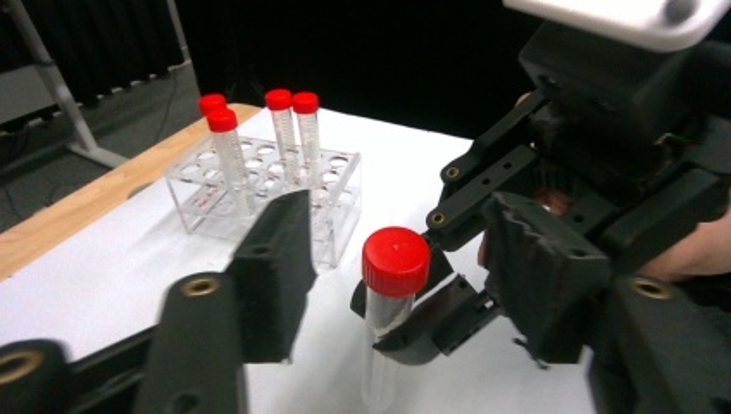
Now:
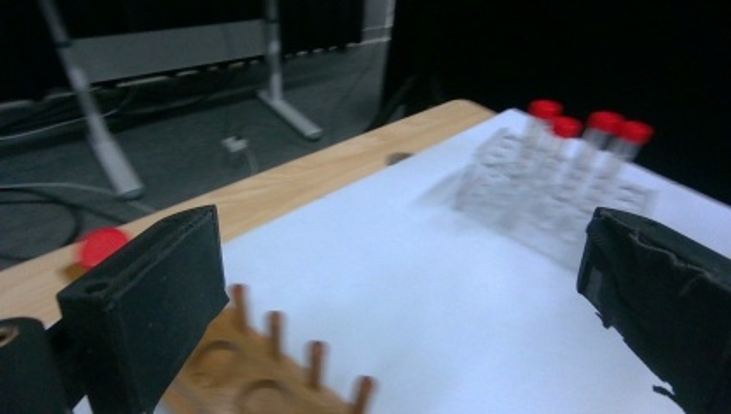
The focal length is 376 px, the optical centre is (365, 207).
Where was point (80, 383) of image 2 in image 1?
on the gripper
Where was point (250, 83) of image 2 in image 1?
[62, 138]
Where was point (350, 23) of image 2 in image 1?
[162, 46]
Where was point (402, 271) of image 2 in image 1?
[105, 333]
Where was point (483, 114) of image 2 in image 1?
[254, 113]
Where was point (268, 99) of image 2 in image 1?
[83, 151]
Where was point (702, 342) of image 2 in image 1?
on the gripper
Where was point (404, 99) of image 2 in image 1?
hidden
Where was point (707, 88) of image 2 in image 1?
[467, 34]
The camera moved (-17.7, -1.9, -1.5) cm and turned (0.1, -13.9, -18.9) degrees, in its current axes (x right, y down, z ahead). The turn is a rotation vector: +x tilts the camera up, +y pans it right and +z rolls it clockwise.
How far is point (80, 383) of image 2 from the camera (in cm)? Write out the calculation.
Match in image 1: it moves with the camera, so can't triangulate
Estimated depth ≈ 5.8 cm
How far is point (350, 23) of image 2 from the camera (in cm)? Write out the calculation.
Match in image 1: (162, 46)
Lens distortion: small
With the camera's turn undone = (162, 46) rotated by (-0.1, 13.9, 18.9) degrees = (323, 20)
Parallax in x = 323 - 350 = -27 px
Pixels from centre = 323 - 365 = -42 px
Depth = (focal length * move right - pixels from centre * move ahead) / parallax = (376 * (-17.7) - (-42) * (-1.5)) / (-27) = (-6655.2 - 63) / (-27) = -6718.2 / (-27) = 248.8 cm
